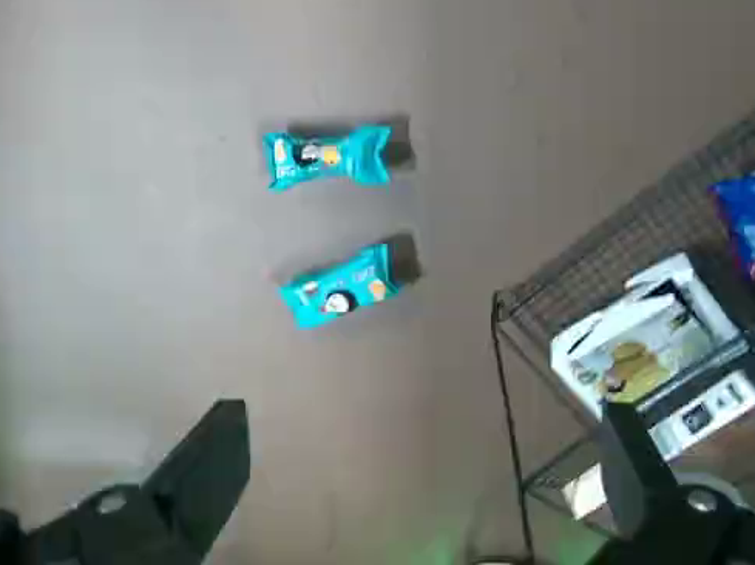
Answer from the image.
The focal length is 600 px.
Is the box @ [646, 341] sitting left or right of the fingertips? Answer in a sentence.
=> Relative to my fingers, the box @ [646, 341] is on my right.
How far does the hand have to reach forward to get level with the box @ [646, 341]? Use centimeters. No need to be exact. Answer in a sentence.
=> The remaining forward travel before the fingers are even with the box @ [646, 341] is 37 cm.
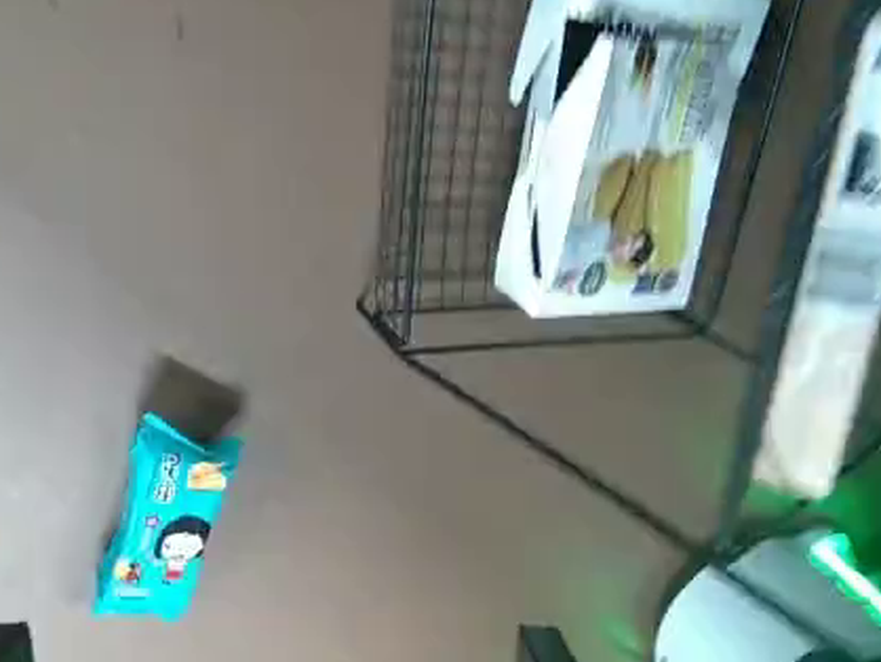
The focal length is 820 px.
Is the crisp-cornered tan-and-white box @ [641, 157] sitting left or right of the fingertips? Answer in a sentence.
=> Relative to my fingers, the crisp-cornered tan-and-white box @ [641, 157] is on my right.
How far does the hand have to reach forward to get level with the crisp-cornered tan-and-white box @ [641, 157]? Use centimeters. No need to be exact. Answer in a sentence.
=> The remaining forward travel before the fingers are even with the crisp-cornered tan-and-white box @ [641, 157] is 23 cm.
